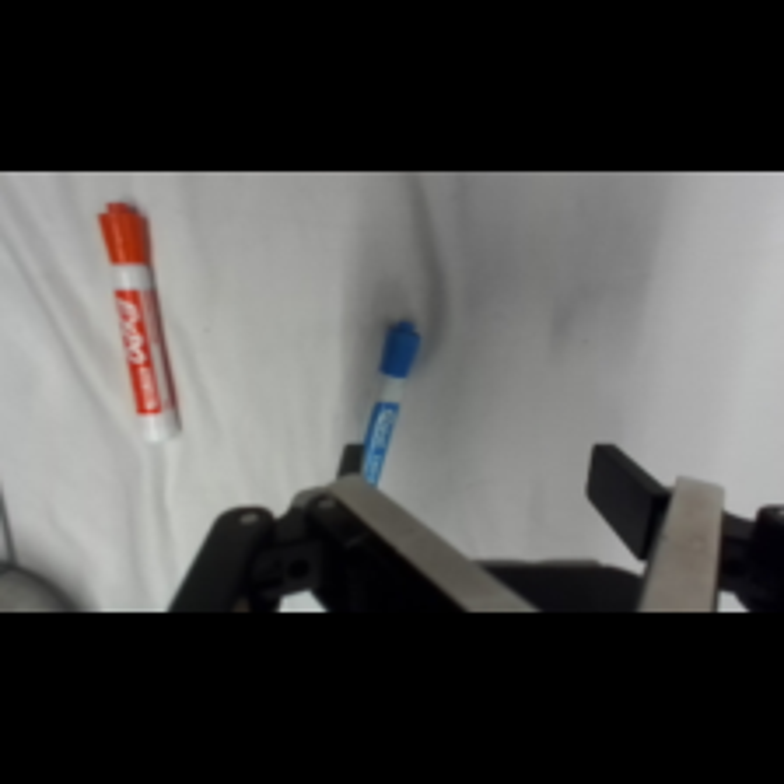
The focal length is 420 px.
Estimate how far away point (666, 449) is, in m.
0.26
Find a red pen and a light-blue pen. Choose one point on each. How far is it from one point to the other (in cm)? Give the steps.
Red pen: pixel (138, 323), depth ≈ 21.1 cm
Light-blue pen: pixel (390, 390), depth ≈ 22.1 cm
Difference across the image ≈ 13.0 cm
Depth difference = 22.1 - 21.1 = 1.0 cm
Distance = sqrt(difference across the image^2 + depth difference^2) = sqrt(13.0^2 + 1.0^2) = 13.0 cm
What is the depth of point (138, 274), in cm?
20.7
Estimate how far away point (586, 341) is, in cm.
24.3
